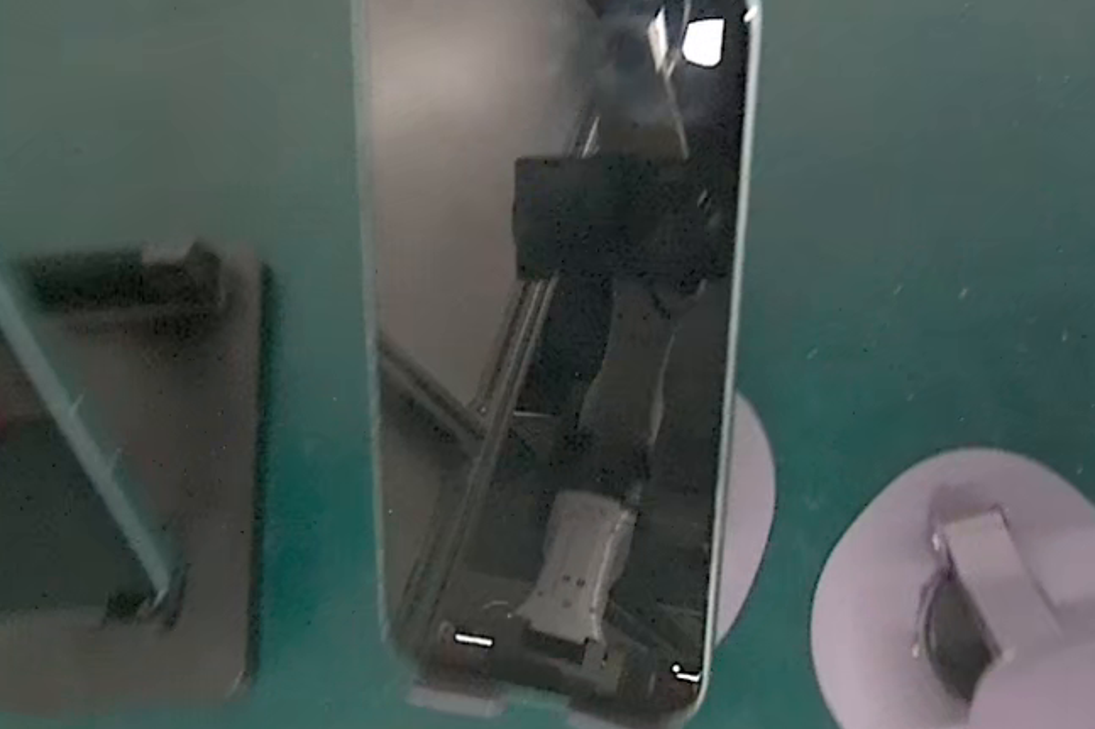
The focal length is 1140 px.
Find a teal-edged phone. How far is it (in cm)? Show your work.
Location: (554, 301)
Edges: (371, 331), (735, 333)
Size in the image = sqrt((735 - 371)**2 + (333 - 331)**2) = 364 px
Actual size ~ 7.0 cm
Distance = focal length * actual size / size in the image = 1140 * 7.0 / 364 = 21.9 cm
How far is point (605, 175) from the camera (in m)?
0.200
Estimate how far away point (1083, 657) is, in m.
0.188
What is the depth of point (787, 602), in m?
0.291
